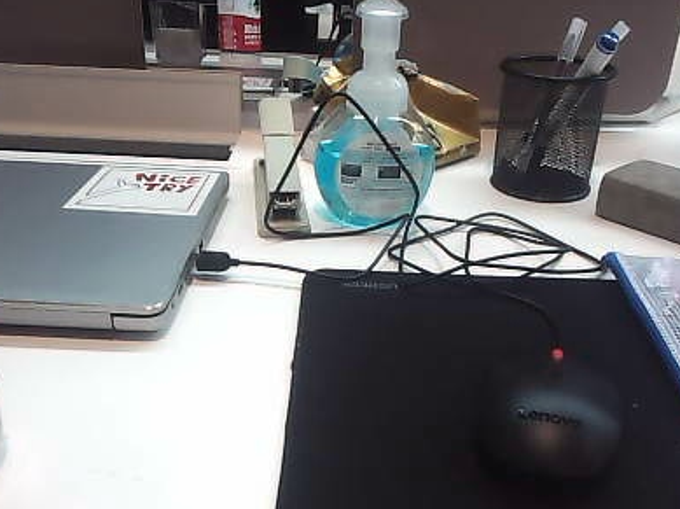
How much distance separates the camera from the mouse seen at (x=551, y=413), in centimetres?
33.4 cm
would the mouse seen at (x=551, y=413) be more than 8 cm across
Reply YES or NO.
NO
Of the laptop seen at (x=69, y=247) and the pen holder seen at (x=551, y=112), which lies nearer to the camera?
the laptop
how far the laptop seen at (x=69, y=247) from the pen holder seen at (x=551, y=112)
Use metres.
0.377 m
